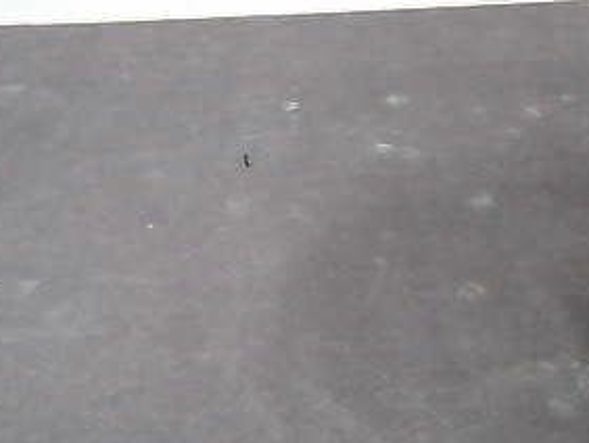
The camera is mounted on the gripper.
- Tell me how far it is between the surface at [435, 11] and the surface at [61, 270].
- 43.8 centimetres.
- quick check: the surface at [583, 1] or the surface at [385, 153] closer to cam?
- The surface at [385, 153].
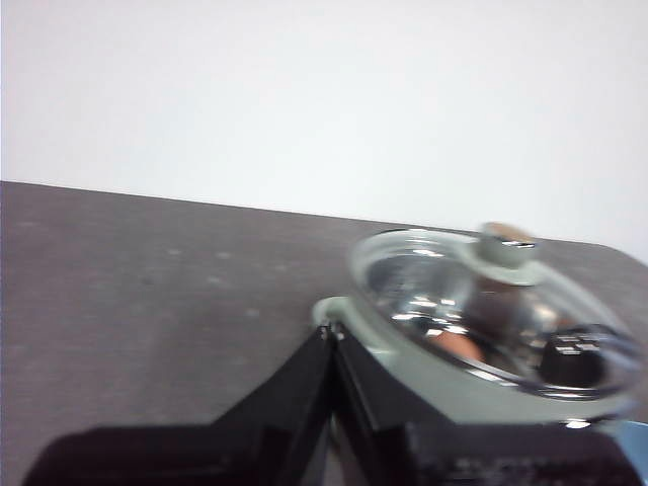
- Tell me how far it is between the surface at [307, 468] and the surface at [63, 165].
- 76.9 centimetres.
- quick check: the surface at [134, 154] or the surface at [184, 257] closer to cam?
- The surface at [184, 257].
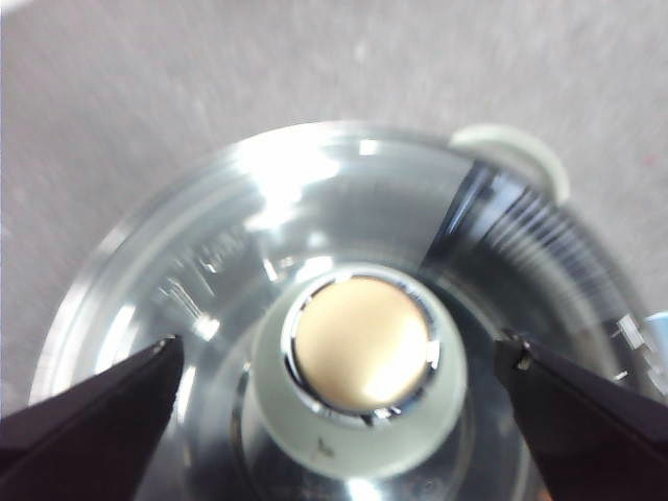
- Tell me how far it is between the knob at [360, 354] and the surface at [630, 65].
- 44.2 centimetres.
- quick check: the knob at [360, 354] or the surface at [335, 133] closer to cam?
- The knob at [360, 354].
